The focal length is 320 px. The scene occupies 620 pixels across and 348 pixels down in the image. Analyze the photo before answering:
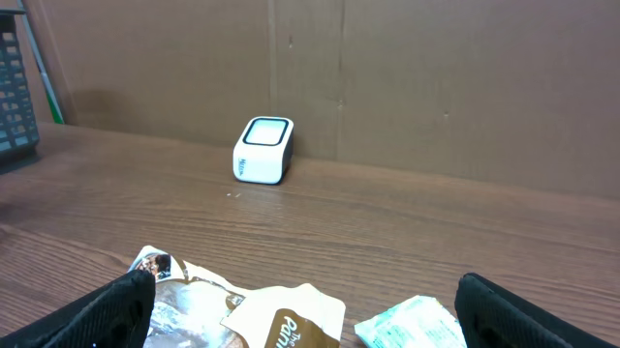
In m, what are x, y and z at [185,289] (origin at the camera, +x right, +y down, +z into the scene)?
(-0.121, 0.116, 0.311)

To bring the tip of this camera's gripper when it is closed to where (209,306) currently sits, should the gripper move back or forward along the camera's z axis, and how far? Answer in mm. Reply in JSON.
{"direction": "forward", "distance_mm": 204}

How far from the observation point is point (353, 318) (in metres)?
0.30

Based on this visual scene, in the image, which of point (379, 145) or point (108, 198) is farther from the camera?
point (379, 145)

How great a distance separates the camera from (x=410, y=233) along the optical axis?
16.89 inches

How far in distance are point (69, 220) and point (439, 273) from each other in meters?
0.51

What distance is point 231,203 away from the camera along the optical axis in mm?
499

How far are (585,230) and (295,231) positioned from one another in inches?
15.96

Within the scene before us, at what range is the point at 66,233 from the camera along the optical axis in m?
0.42

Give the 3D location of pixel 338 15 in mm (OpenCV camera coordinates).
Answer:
(55, -274, 546)

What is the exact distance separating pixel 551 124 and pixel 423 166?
20.8 cm

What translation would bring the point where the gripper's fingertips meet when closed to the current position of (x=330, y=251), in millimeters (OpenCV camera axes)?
(30, 64, 299)

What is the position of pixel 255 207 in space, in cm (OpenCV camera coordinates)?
(-8.1, 5.4, 49.0)

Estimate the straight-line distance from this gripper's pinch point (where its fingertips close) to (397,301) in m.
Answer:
0.27

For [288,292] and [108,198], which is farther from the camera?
[108,198]

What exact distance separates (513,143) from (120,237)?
2.055 feet

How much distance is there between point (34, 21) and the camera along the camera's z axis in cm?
81.3

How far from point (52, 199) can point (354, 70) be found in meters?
0.55

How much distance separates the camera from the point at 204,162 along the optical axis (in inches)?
25.23

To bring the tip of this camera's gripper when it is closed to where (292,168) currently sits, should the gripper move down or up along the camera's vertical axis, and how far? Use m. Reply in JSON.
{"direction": "up", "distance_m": 0.043}

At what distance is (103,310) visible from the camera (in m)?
0.07

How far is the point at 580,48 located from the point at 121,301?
617mm

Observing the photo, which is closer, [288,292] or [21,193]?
[288,292]

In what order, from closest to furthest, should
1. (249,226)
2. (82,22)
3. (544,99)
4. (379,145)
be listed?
(249,226) < (544,99) < (379,145) < (82,22)

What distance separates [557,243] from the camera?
16.17 inches

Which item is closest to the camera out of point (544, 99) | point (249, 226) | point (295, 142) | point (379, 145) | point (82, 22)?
point (249, 226)

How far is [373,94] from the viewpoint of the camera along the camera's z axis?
57.9cm
